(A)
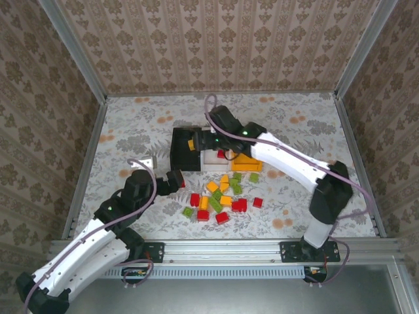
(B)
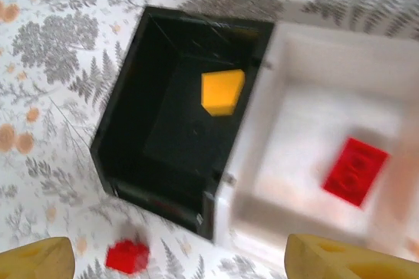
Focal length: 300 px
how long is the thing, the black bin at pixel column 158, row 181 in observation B I'd put the black bin at pixel column 158, row 181 in observation B at 17.8 centimetres.
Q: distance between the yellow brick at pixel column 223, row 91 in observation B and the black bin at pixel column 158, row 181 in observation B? Close to 11.5 centimetres.
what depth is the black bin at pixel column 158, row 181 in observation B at It's about 31.4 centimetres away.
